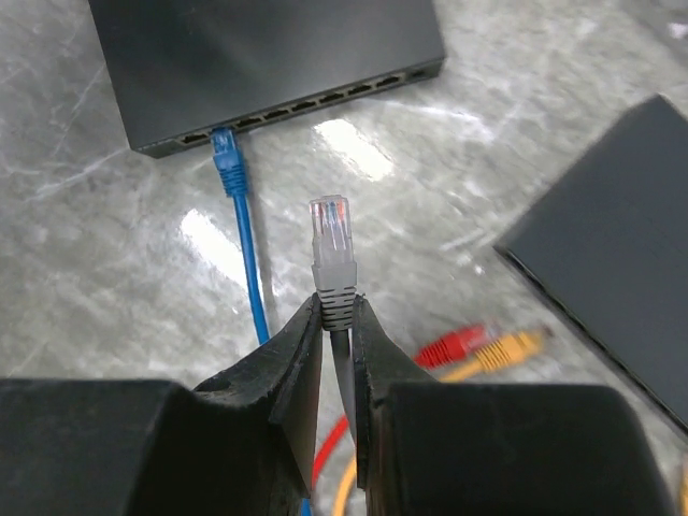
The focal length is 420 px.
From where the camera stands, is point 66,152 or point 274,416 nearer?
point 274,416

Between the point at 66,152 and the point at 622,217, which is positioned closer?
the point at 622,217

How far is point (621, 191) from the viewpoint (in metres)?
0.195

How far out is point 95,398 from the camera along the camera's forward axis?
0.034m

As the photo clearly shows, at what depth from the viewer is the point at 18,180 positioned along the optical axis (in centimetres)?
23.4

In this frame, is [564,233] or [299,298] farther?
[299,298]

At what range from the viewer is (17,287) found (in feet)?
0.778

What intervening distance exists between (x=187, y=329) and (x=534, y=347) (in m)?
0.185

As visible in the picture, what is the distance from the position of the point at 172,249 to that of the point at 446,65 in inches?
6.97

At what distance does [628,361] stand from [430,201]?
0.401ft

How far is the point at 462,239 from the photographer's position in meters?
0.224

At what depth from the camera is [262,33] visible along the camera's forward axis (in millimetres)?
199

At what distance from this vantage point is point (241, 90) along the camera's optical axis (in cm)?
20.1

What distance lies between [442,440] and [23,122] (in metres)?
0.289

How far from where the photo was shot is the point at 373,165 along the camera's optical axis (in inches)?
8.83

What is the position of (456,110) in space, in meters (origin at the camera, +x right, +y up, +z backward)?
(0.055, 0.076, -0.221)

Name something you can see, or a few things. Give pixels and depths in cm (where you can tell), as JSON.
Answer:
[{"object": "red plug", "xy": [450, 346], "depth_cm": 21.7}, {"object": "blue cable", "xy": [240, 215]}, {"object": "yellow plug", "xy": [505, 346], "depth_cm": 21.4}, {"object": "switch", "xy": [268, 54], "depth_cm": 19.9}]

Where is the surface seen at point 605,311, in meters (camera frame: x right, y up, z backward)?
(0.119, -0.026, -0.198)
